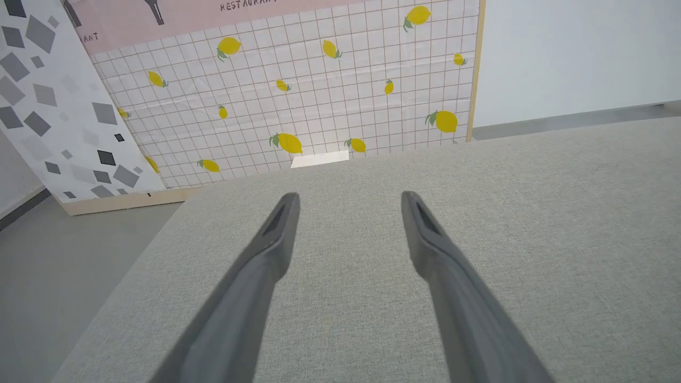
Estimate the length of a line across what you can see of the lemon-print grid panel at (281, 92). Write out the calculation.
Real size: about 123.8 cm
Opposite edges: (123, 119), (474, 61)
Size in the image = sqrt((474 - 123)^2 + (119 - 61)^2) = 356 px
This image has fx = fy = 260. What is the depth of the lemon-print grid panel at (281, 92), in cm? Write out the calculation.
Distance = focal length * real size / size in the image = 260 * 123.8 / 356 = 90.4 cm
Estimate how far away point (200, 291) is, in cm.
28.7
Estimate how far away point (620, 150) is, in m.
0.373
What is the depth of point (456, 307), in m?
0.063
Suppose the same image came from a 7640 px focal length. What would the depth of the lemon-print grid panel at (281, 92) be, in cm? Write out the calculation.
Distance = focal length * real size / size in the image = 7640 * 123.8 / 356 = 2656.8 cm
